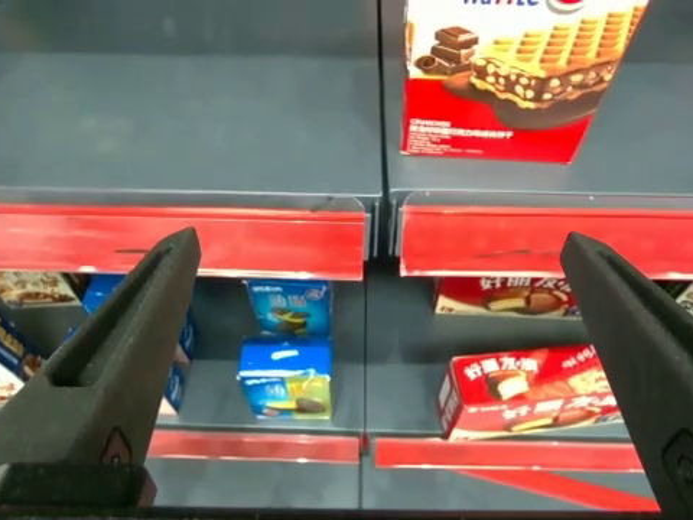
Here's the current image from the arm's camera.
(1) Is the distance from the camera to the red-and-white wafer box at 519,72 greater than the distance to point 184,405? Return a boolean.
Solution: False
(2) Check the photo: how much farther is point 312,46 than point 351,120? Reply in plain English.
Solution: The camera's distance to point 312,46 is greater than its distance to point 351,120 by 5.0 cm.
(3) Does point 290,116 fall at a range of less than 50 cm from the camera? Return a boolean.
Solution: True
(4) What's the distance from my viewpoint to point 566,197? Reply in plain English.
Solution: The range from the camera to point 566,197 is 24.3 cm.
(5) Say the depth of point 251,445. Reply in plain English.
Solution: The camera is separated from point 251,445 by 58.0 cm.
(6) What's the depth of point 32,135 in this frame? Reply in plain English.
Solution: The camera is separated from point 32,135 by 28.4 cm.
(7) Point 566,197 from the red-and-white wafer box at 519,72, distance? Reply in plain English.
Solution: Measured in 3D, the distance from point 566,197 to the red-and-white wafer box at 519,72 is 7.0 cm.
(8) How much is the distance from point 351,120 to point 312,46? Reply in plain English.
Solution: The distance separating point 351,120 and point 312,46 is roughly 8.8 cm.
